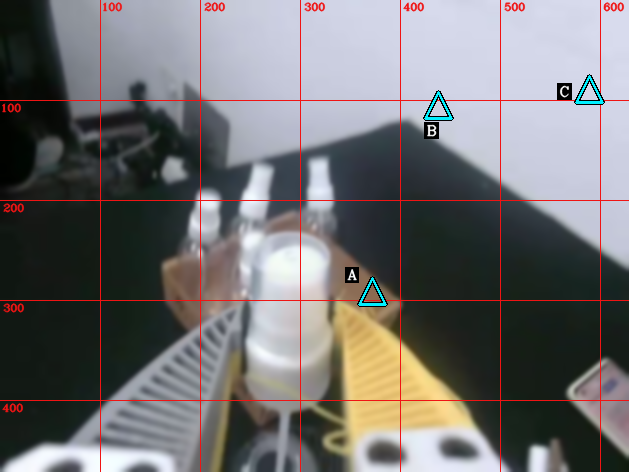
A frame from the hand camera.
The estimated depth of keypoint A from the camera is 42 centimetres.
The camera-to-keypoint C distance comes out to 55 centimetres.
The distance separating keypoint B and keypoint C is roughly 21 centimetres.
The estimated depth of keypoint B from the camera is 71 centimetres.
